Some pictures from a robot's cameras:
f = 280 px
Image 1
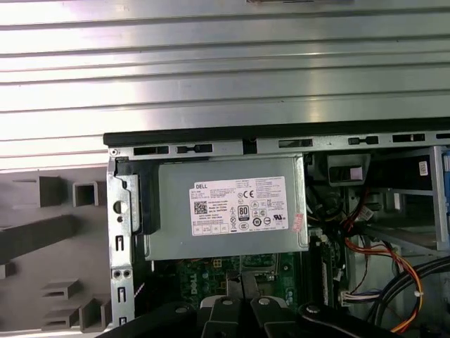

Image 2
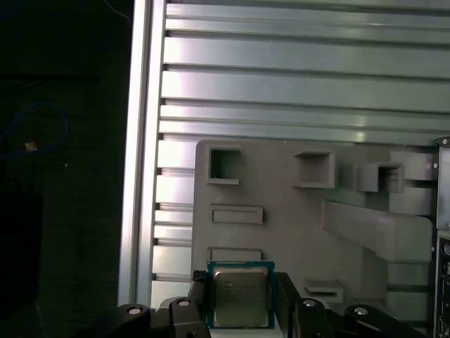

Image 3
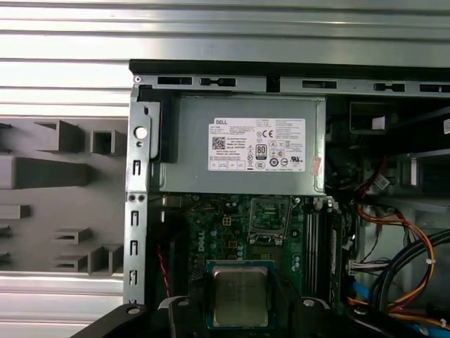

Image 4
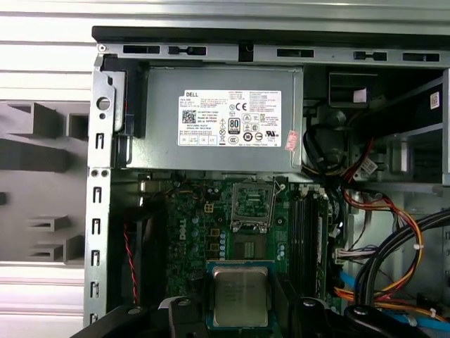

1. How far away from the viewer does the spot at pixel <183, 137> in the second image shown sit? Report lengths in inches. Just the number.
12.6
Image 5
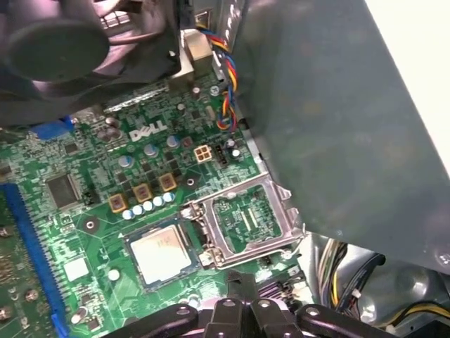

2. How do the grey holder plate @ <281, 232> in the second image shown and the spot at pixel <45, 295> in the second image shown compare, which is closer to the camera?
grey holder plate @ <281, 232> in the second image shown
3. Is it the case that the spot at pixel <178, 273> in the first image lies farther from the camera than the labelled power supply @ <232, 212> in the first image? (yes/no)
Yes.
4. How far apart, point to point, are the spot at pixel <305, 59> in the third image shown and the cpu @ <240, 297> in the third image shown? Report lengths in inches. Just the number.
13.5
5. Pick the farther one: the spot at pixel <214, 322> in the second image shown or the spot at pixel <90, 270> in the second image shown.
spot at pixel <90, 270> in the second image shown
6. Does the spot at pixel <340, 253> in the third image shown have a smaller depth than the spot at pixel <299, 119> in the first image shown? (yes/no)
Yes.
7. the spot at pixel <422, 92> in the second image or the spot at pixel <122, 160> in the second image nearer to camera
spot at pixel <422, 92> in the second image
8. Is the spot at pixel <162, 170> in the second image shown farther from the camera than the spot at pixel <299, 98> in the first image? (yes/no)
No.
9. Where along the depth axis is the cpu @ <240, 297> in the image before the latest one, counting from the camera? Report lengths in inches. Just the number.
5.9
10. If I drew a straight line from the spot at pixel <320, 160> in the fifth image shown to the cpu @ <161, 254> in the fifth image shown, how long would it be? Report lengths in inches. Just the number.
4.8
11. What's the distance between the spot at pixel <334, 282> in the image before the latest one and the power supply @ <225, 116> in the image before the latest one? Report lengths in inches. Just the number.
9.4
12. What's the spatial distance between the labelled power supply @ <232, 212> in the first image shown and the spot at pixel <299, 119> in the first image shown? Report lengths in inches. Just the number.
8.7
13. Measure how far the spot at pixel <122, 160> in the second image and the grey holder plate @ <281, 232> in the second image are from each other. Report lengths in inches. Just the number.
39.5
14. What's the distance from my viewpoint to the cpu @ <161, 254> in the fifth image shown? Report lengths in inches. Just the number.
7.4
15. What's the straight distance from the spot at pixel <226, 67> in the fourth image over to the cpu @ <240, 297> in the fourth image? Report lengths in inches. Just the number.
6.2
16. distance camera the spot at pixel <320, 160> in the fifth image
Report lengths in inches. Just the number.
5.1
